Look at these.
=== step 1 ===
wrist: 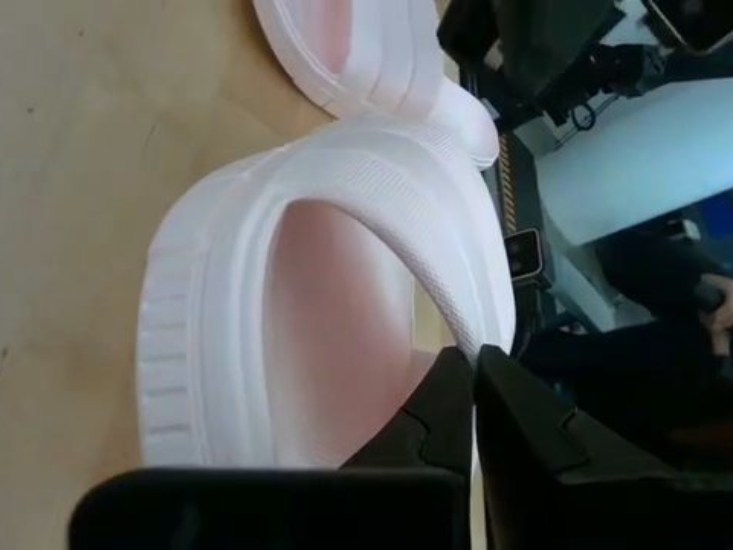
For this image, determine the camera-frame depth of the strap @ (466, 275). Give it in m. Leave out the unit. 0.116
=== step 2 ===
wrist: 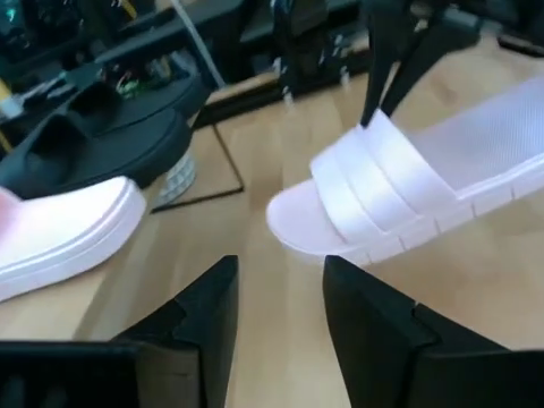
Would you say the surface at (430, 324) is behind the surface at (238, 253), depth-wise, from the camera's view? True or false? False.
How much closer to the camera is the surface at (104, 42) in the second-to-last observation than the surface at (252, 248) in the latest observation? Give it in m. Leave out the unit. 0.208
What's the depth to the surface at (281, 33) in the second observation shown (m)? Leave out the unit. 0.630
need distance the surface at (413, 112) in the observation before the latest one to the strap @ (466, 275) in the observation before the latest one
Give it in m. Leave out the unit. 0.244
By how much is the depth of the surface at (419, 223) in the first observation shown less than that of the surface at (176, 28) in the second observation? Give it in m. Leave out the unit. 0.841
